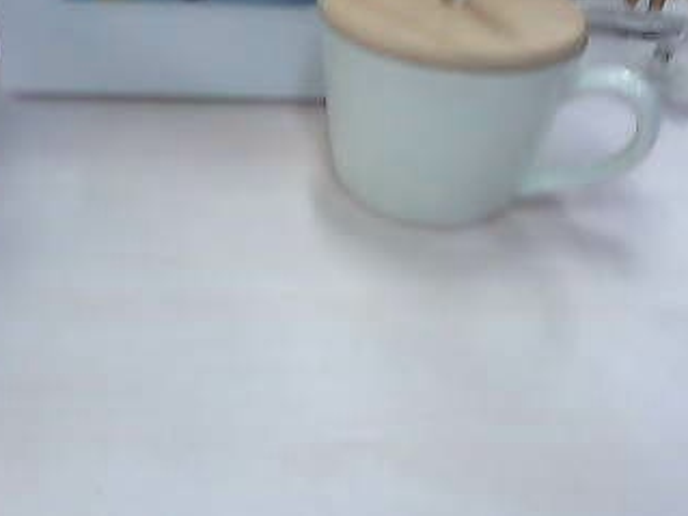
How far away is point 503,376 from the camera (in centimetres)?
32.3

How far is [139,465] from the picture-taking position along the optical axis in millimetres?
275

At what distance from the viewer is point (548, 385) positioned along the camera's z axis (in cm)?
32.3

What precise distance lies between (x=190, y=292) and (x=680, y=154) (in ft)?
0.833

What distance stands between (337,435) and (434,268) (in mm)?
98

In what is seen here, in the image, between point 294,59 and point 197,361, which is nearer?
point 197,361

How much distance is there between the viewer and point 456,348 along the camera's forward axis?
333 millimetres

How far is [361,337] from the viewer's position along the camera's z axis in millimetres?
332

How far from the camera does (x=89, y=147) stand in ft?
1.360

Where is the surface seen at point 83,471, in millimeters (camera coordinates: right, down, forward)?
(-73, 59, 272)

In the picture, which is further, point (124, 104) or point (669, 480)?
point (124, 104)

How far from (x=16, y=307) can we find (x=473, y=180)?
0.566ft

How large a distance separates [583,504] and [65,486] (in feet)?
0.478

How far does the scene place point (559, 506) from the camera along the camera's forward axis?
28.1cm

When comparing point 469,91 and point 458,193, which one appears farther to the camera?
point 458,193

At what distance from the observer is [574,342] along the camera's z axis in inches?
13.48

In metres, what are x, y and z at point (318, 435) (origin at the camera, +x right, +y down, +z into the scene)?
(-0.008, 0.053, 0.293)
